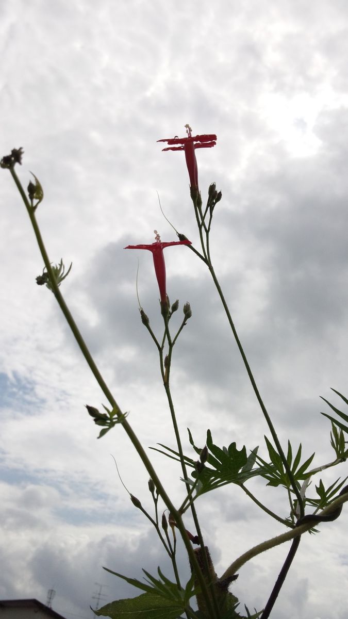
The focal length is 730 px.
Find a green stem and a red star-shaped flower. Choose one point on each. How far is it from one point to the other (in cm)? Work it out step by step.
Green stem: pixel (252, 378), depth ≈ 32.6 cm
Red star-shaped flower: pixel (190, 151), depth ≈ 42.4 cm
Difference across the image ≈ 12.6 cm
Depth difference = 42.4 - 32.6 = 9.8 cm
Distance = sqrt(difference across the image^2 + depth difference^2) = sqrt(12.6^2 + 9.8^2) = 16.0 cm
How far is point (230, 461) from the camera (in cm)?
33.2
